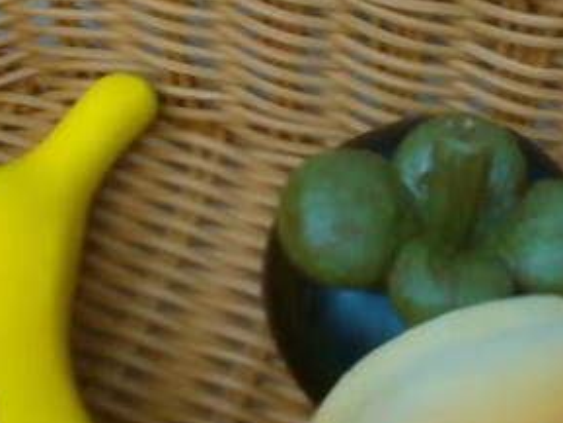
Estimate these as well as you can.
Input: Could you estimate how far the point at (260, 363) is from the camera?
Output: 25.1 cm.
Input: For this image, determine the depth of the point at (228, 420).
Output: 24.6 cm.
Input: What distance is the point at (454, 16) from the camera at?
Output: 22.8 cm.
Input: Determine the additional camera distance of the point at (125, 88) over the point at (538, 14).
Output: 4.5 cm.
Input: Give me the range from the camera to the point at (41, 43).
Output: 27.1 cm.
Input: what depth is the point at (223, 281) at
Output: 25.9 cm.
